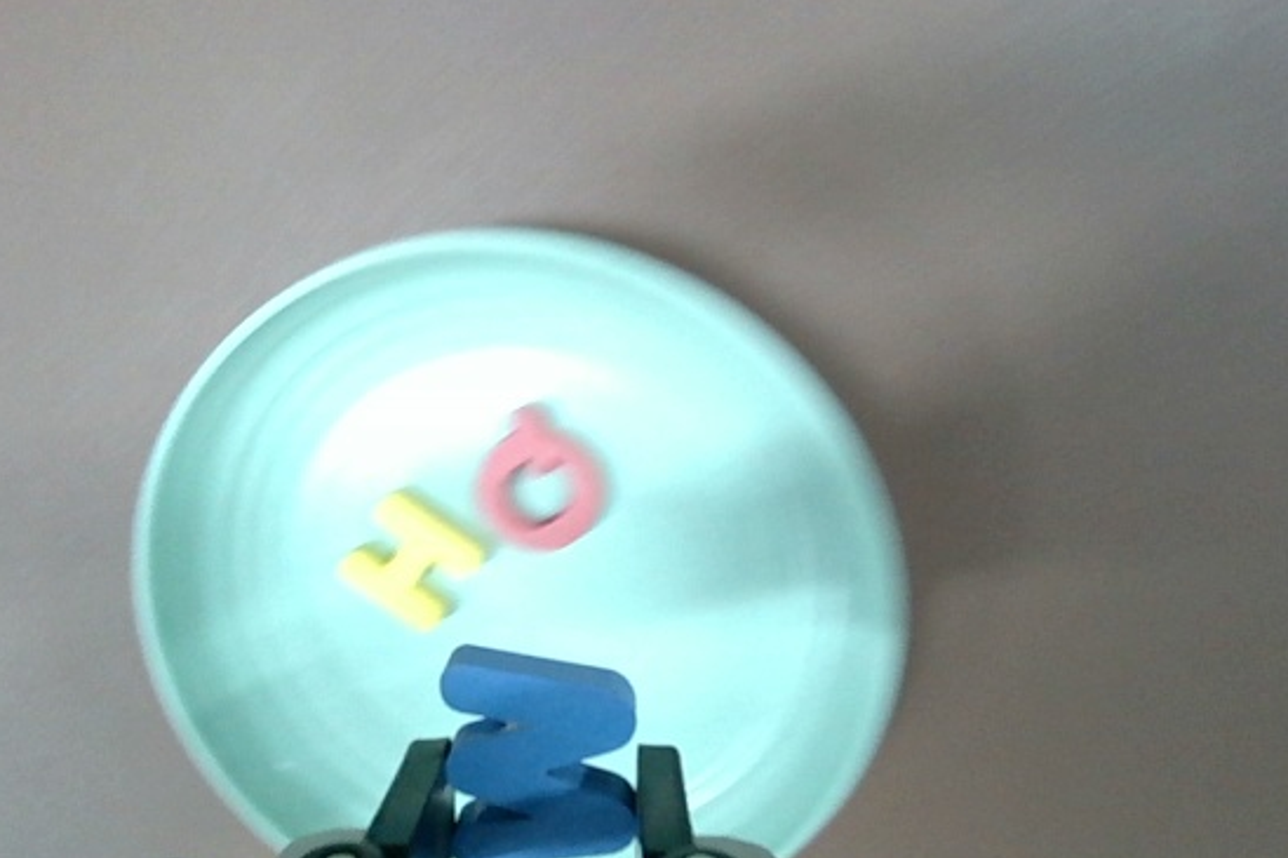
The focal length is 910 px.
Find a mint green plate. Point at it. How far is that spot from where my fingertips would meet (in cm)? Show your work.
Where the fingertips would meet: pixel (542, 822), depth ≈ 16.4 cm
Mint green plate: pixel (736, 579), depth ≈ 24.5 cm
Ahead = object depth − fingertip depth = 24.5 − 16.4 = 8.1 cm
Right of the fingertips ≈ 4.7 cm
Down from the fingertips ≈ -3.5 cm
Straight-line distance = √(ahead² + right² + down²) = √(8.1² + 4.7² + (-3.5)²) = 10.0 cm
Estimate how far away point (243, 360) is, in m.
0.231
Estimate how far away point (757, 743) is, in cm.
25.3
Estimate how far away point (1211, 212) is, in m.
0.214
